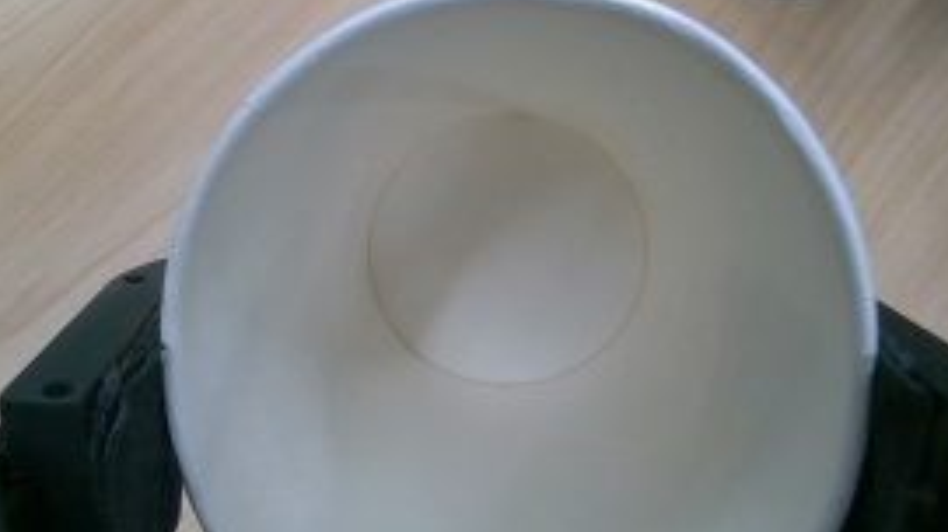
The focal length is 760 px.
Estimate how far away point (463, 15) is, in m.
0.079
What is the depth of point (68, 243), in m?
0.206
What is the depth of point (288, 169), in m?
0.089
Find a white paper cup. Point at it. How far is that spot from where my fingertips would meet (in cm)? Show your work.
Where the fingertips would meet: at (456, 344), depth ~ 11.4 cm
White paper cup: at (515, 337), depth ~ 13.3 cm
Forward = object depth - fingertip depth = 13.3 - 11.4 = 1.9 cm
Right of the fingertips ~ 1.2 cm
Down from the fingertips ~ 0.0 cm
Distance = sqrt(forward**2 + right**2 + down**2) = sqrt(1.9**2 + 1.2**2 + 0.0**2) = 2.2 cm
